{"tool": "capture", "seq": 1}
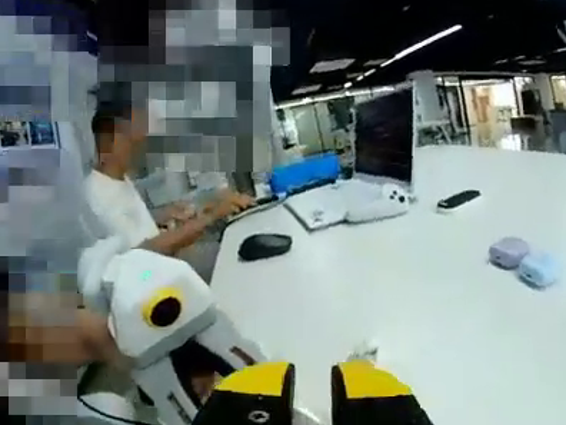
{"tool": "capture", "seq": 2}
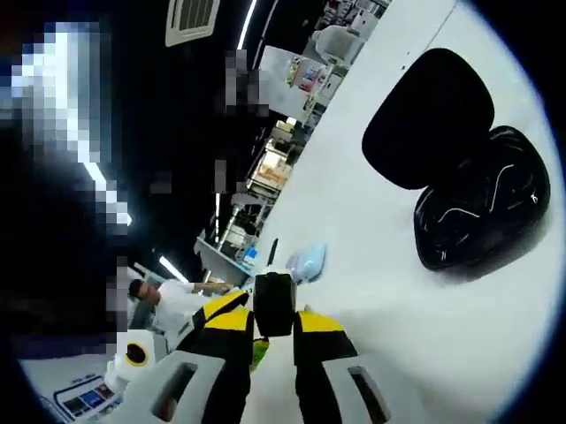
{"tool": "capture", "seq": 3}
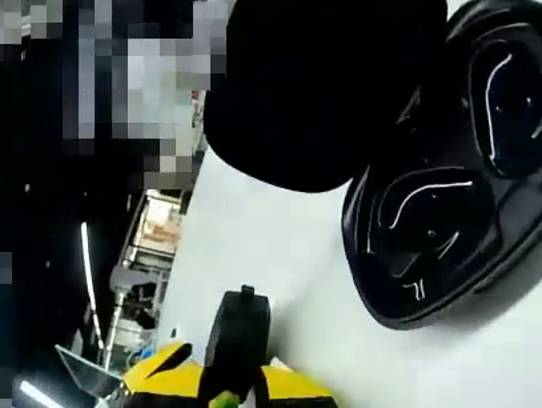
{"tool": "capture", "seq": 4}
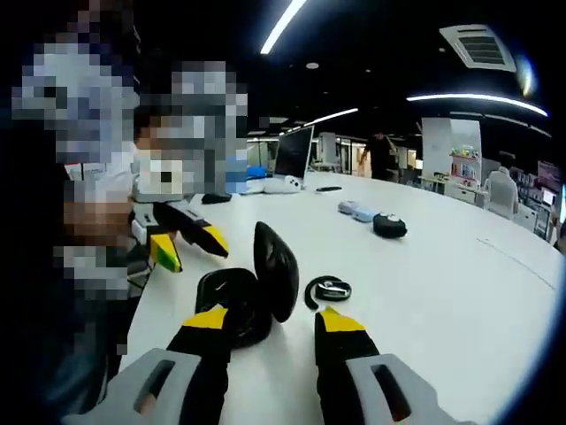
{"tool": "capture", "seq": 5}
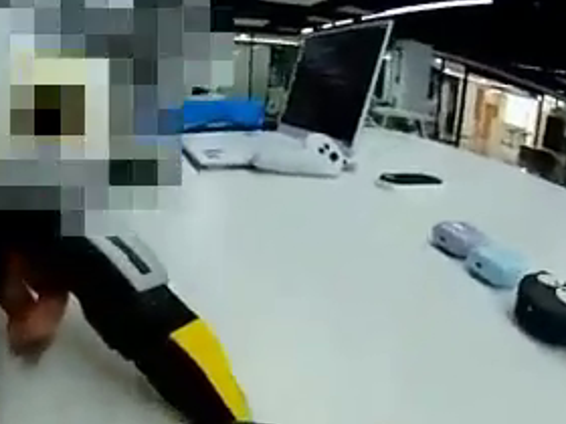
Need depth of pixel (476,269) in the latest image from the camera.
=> About 32.2 cm.
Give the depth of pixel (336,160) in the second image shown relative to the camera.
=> About 33.9 cm.
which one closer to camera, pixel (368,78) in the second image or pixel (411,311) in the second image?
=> Pixel (411,311) in the second image.
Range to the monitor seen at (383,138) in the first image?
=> About 71.8 cm.
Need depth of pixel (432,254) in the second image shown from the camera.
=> About 7.0 cm.
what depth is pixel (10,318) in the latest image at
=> About 16.4 cm.
